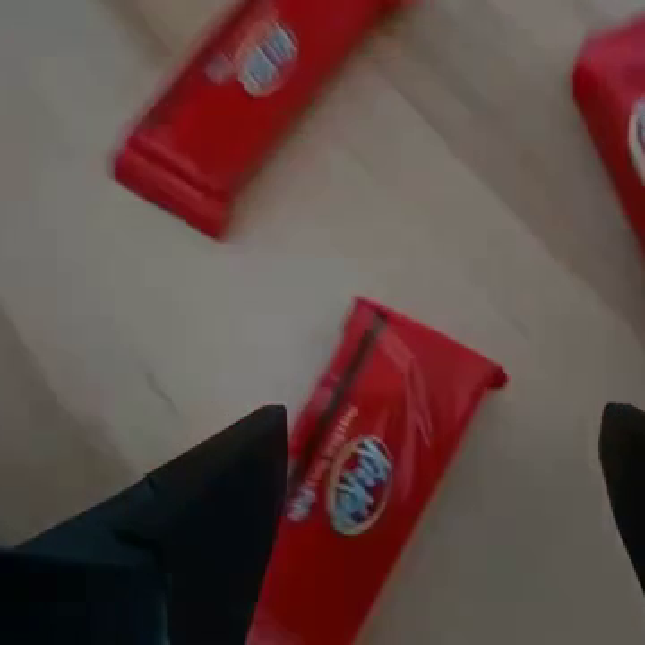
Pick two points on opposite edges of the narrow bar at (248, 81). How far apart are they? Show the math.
True size ~ 3.1 cm
Edges: (201, 45), (294, 118)
Size in pixels = sqrt((294 - 201)**2 + (118 - 45)**2) = 118 px
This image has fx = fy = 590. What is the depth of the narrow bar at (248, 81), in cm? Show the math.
Depth = focal length * true size / size in pixels = 590 * 3.1 / 118 = 15.5 cm
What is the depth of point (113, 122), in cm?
15.8
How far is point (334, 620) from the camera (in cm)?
11.3
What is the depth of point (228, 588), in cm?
7.8
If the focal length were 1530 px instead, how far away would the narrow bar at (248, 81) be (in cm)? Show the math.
Depth = focal length * true size / size in pixels = 1530 * 3.1 / 118 = 40.2 cm
